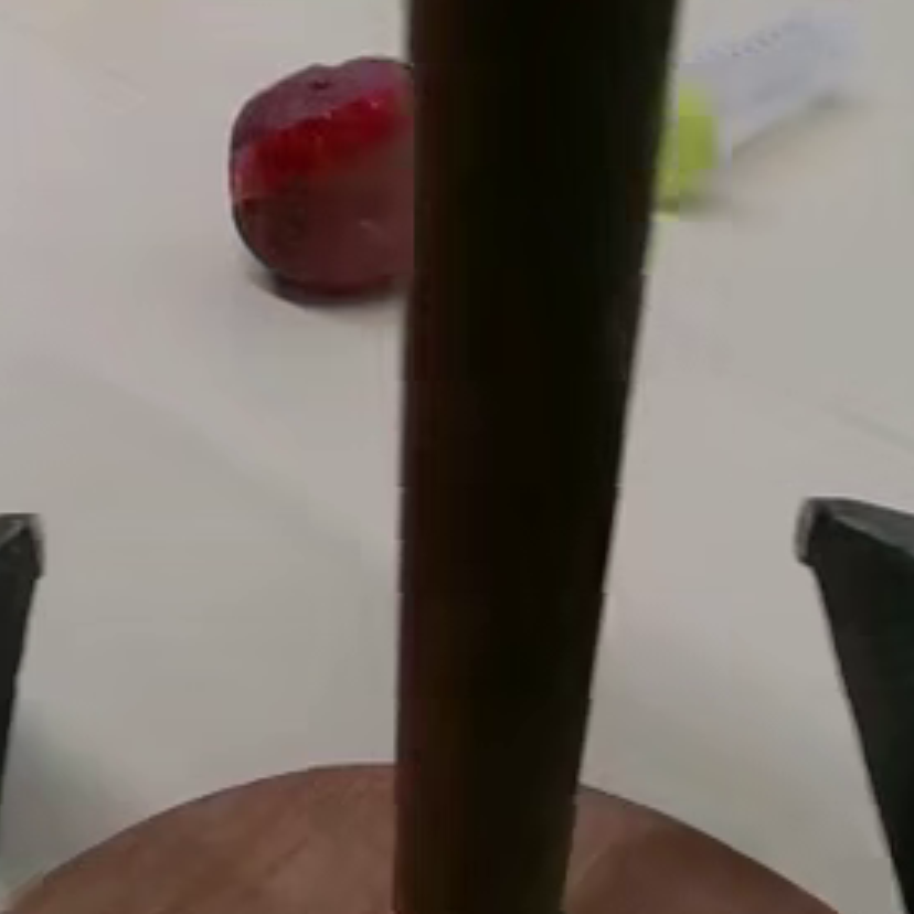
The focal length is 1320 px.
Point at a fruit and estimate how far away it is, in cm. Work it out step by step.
Pixel: (319, 150)
Endpoints: (321, 67), (321, 293)
Size in pixels = 293 - 67 = 226 px
Actual size ≈ 5.5 cm
Depth = focal length · actual size / size in pixels = 1320 · 5.5 / 226 = 32.1 cm
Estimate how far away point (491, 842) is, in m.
0.072
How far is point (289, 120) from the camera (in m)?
0.311
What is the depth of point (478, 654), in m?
0.066
